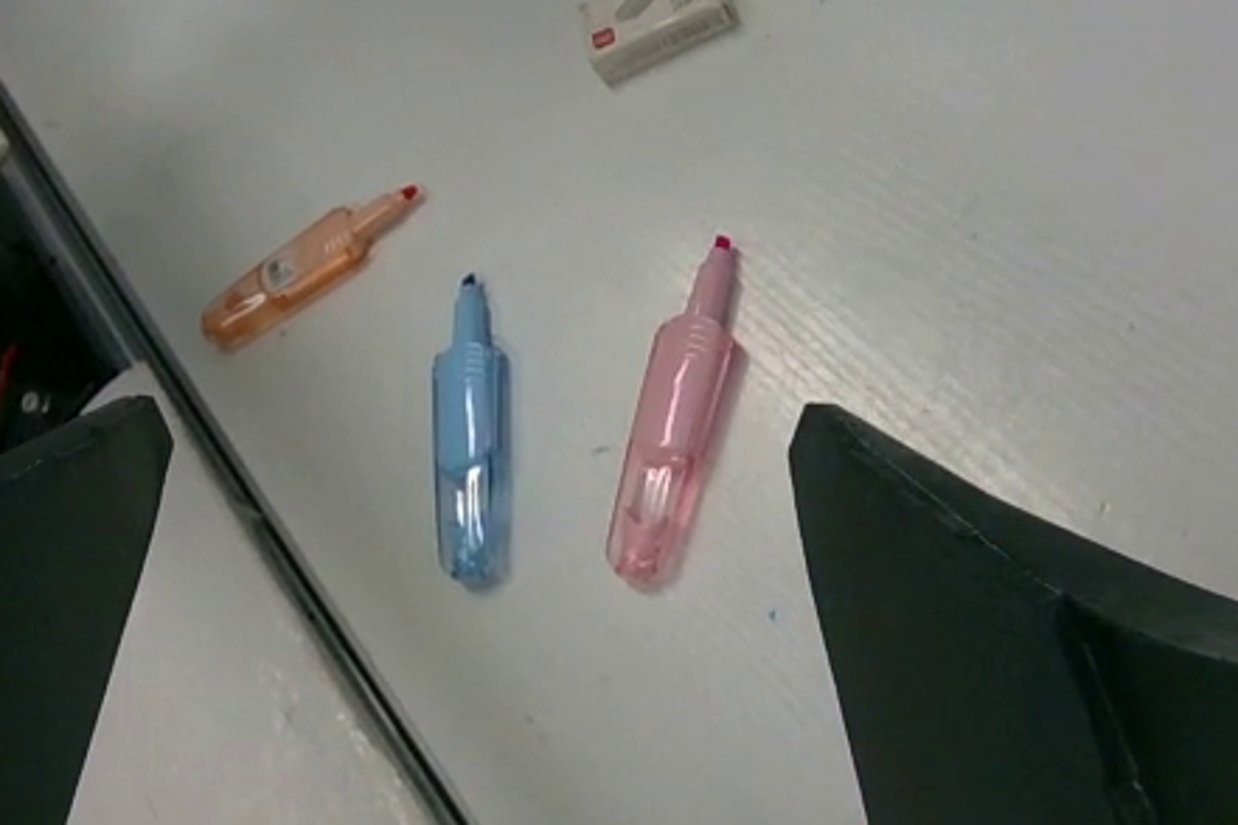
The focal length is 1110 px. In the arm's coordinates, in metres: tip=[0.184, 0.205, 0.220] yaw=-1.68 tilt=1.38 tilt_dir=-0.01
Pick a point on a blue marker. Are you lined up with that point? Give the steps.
Blue marker: pixel (470, 374)
Spot straight below the gripper: (855, 650)
Gap right in the picture ≈ -0.119 m
Gap up in the picture ≈ 0.103 m
Picture right, in the arm's axes = (cos(yaw), sin(yaw)) = (cos(-1.68), sin(-1.68)) = (-0.109, -0.994)
Picture up, in the arm's axes = (-sin(yaw), cos(yaw)) = (0.994, -0.109)
Move = gap right · picture right + gap up · picture up = -0.119 · (-0.109, -0.994) + 0.103 · (0.994, -0.109) = (0.115, 0.107) m
Goal = tip + move = (0.184, 0.205) + (0.115, 0.107) = (0.299, 0.312) m
Distance to move = √(0.115² + 0.107²) = 0.157 m
Lined up (within 0.02 m)? 0.157 ≥ 0.02, so no
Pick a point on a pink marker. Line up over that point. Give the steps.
Pink marker: pixel (694, 346)
Spot straight below the gripper: (855, 650)
Gap right in the picture ≈ -0.036 m
Gap up in the picture ≈ 0.095 m
Picture right, in the arm's axes = (cos(yaw), sin(yaw)) = (cos(-1.68), sin(-1.68)) = (-0.109, -0.994)
Picture up, in the arm's axes = (-sin(yaw), cos(yaw)) = (0.994, -0.109)
Move = gap right · picture right + gap up · picture up = -0.036 · (-0.109, -0.994) + 0.095 · (0.994, -0.109) = (0.098, 0.025) m
Goal = tip + move = (0.184, 0.205) + (0.098, 0.025) = (0.282, 0.230) m
Distance to move = √(0.098² + 0.025²) = 0.101 m
Lined up before moving (within 0.02 m)? 0.101 ≥ 0.02, so no
